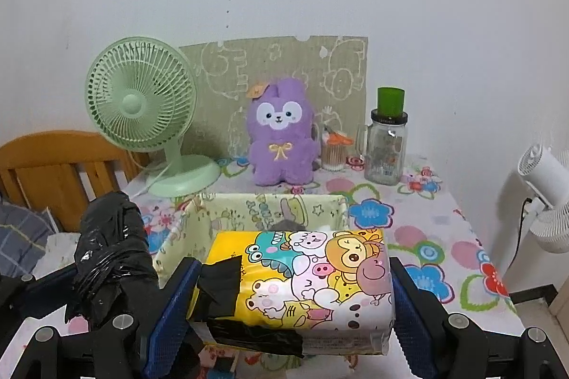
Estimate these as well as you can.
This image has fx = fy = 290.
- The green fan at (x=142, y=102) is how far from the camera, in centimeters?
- Approximately 42.6 cm.
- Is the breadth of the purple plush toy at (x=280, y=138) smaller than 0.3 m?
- yep
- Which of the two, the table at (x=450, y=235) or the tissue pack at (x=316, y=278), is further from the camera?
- The more distant is the table.
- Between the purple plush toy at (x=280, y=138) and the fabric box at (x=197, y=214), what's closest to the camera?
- That's the fabric box.
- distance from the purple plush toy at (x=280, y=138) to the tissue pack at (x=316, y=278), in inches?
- Approximately 18.6 in.
